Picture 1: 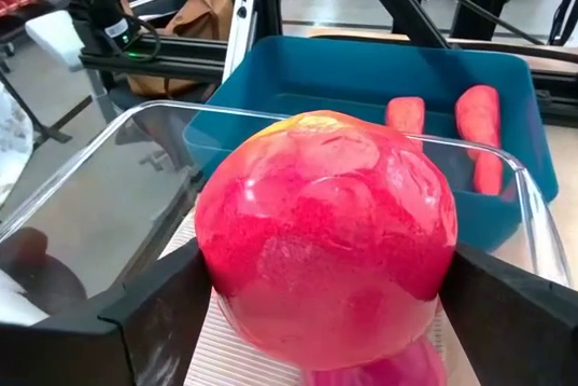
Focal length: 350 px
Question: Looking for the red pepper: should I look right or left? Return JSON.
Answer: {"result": "right"}

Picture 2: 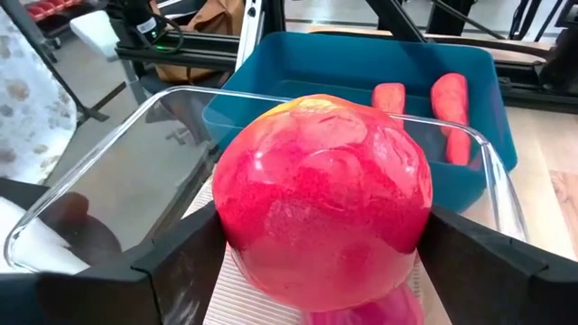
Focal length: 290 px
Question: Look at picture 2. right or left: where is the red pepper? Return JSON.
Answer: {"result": "right"}

